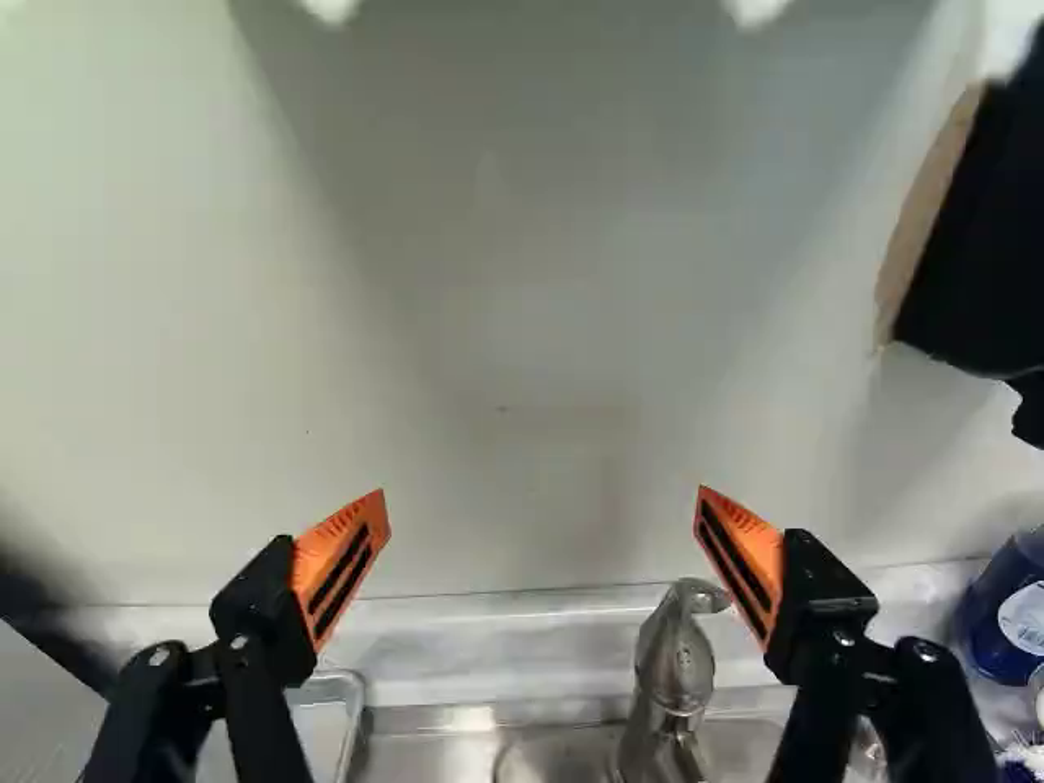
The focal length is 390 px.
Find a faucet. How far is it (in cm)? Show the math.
Position in the image: (658, 751)
Edge pixels: (637, 677), (711, 686)
Span in the image = √((711 - 637)² + (686 - 677)²) = 75 px
True span ≈ 4.4 cm
Depth = focal length × true span / span in the image = 390 × 4.4 / 75 = 22.9 cm
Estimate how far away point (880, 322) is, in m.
0.243
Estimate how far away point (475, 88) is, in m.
0.173
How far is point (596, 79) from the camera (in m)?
0.173
